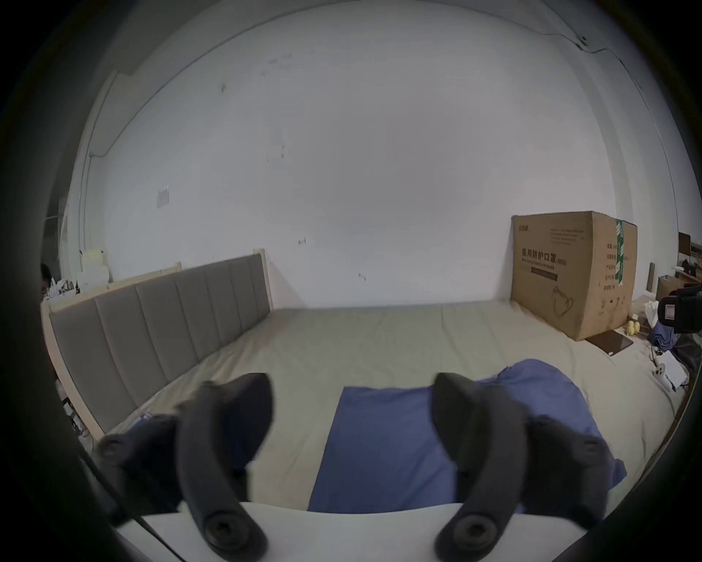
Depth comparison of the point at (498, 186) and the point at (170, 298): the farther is the point at (498, 186).
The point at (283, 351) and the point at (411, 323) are 550 mm apart.
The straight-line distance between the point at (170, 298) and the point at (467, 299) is 1425 mm.
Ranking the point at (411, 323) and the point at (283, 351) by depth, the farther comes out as the point at (411, 323).
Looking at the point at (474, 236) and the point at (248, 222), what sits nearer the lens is the point at (474, 236).
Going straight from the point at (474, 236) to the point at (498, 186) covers 357 mm.
